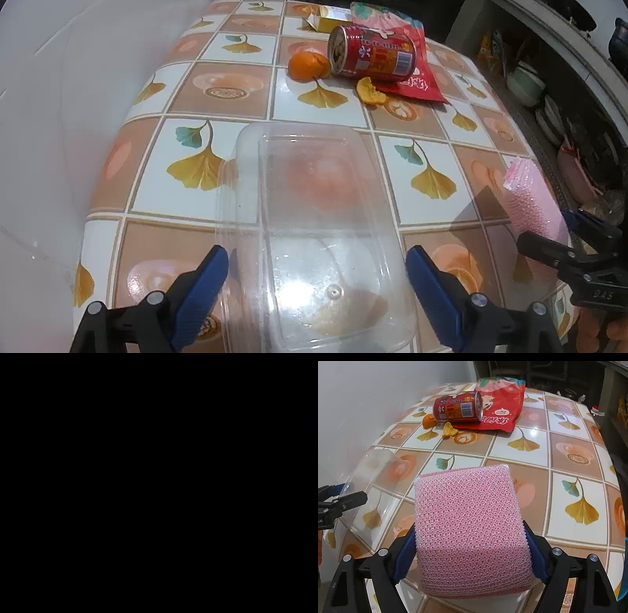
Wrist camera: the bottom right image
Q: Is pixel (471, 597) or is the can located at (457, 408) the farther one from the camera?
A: The can located at (457, 408), I'd say.
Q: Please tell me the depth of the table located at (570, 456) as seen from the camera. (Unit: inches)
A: Somewhere near 7.1 inches.
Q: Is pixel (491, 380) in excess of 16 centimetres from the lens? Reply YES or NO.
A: YES
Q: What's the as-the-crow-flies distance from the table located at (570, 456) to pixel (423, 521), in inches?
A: That's roughly 8.7 inches.
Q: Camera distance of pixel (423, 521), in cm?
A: Close to 9.2 centimetres.
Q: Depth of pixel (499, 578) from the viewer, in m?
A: 0.072 metres or so.
